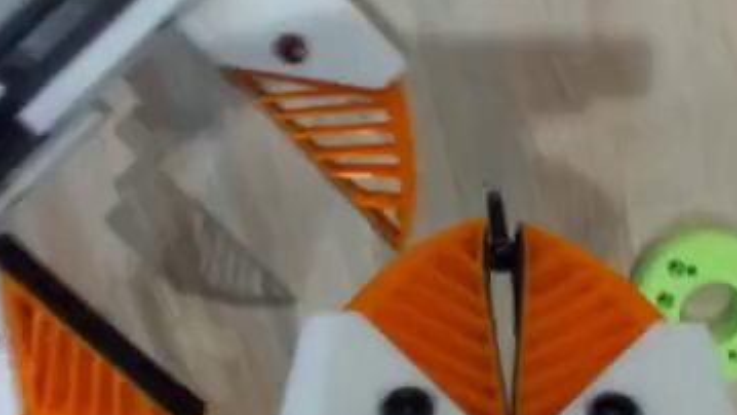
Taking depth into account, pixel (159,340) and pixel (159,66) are 149 mm apart.
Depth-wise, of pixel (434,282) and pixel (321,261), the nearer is pixel (434,282).
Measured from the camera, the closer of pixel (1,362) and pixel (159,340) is pixel (1,362).
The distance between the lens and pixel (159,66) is 408 mm.
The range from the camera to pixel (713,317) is 410 mm.
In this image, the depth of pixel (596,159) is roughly 400 mm.
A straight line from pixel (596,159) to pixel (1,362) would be 289 mm long.
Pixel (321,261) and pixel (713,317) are 227 mm apart.
